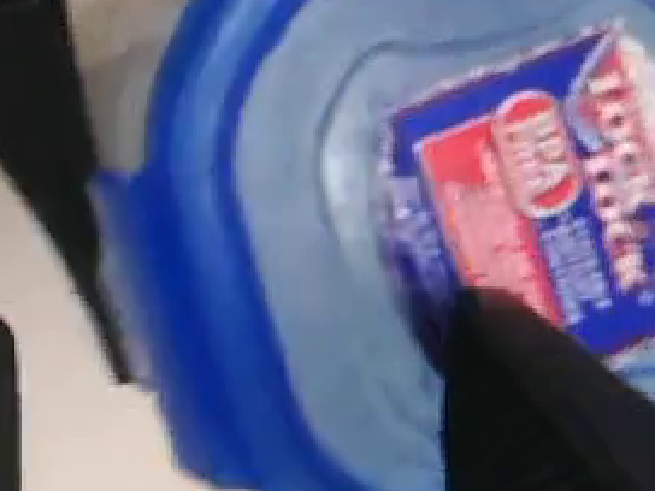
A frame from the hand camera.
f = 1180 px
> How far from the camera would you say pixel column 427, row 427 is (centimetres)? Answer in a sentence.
Looking through the camera, pixel column 427, row 427 is about 12.8 centimetres away.
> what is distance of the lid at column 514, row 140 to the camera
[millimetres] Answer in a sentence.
Seen from the camera, the lid at column 514, row 140 lies at a depth of 126 millimetres.
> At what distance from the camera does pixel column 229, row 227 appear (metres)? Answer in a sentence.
The depth of pixel column 229, row 227 is 0.115 metres.
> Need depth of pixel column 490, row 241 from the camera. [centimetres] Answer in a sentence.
Pixel column 490, row 241 appears at a camera distance of 12.7 centimetres.
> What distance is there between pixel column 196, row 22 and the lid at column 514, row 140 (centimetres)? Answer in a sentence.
As the crow flies, pixel column 196, row 22 to the lid at column 514, row 140 is 3.6 centimetres.
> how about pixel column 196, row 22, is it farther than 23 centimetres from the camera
No
